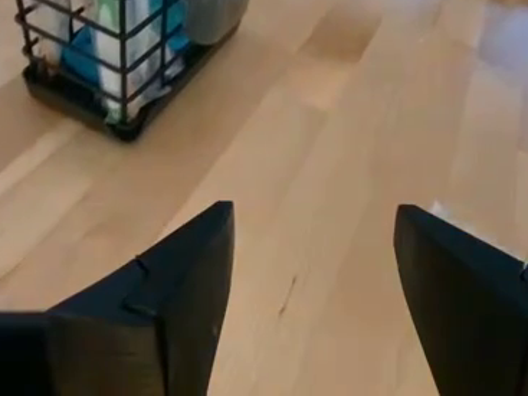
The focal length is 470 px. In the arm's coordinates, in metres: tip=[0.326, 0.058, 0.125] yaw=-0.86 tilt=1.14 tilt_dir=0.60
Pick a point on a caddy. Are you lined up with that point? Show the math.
Caddy: pixel (125, 15)
Where the gripper would land, going straight down: (222, 395)
Gap right in the image ≈ -0.072 m
Gap up in the image ≈ 0.137 m
Image right, in the arm's axes = (cos(yaw), sin(yaw)) = (cos(-0.86), sin(-0.86)) = (0.652, -0.758)
Image up, in the arm's axes = (-sin(yaw), cos(yaw)) = (0.758, 0.652)
Move = gap right · image right + gap up · image up = -0.072 · (0.652, -0.758) + 0.137 · (0.758, 0.652) = (0.057, 0.144) m
Goal = tip + move = (0.326, 0.058) + (0.057, 0.144) = (0.383, 0.202) m
Length of the move = √(0.057² + 0.144²) = 0.155 m
Lined up (within 0.02 m)? 0.155 ≥ 0.02, so no
